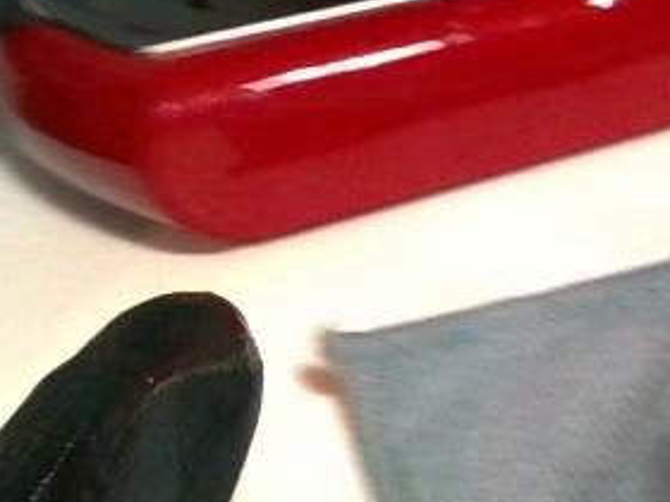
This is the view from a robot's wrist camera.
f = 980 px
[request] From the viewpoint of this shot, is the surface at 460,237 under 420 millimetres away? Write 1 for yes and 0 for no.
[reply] 1
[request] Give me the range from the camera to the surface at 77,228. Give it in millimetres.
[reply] 230 millimetres
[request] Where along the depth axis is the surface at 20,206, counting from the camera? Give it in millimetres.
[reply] 243 millimetres
